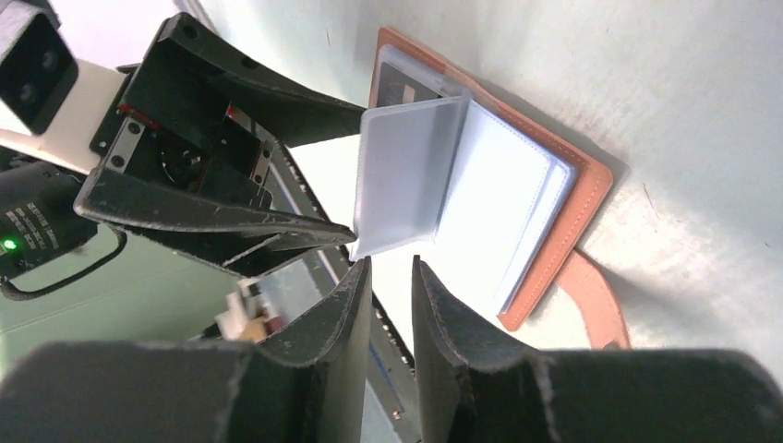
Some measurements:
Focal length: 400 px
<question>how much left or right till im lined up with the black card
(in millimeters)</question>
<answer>5 mm to the right.</answer>
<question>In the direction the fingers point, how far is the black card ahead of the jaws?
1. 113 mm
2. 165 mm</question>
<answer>1</answer>
